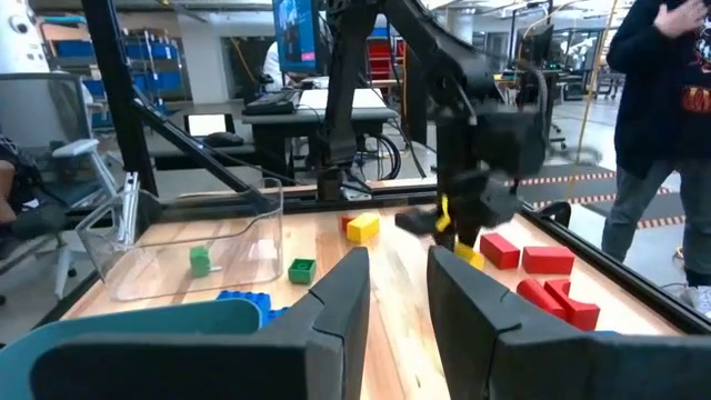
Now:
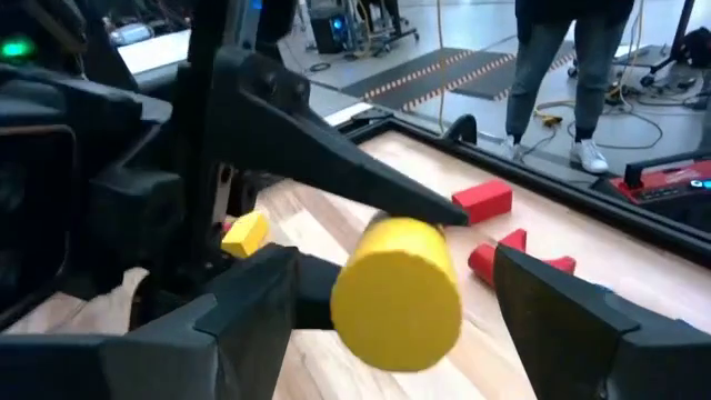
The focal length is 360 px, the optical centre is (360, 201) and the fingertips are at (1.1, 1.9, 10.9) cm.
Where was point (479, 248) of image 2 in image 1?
[525, 280]
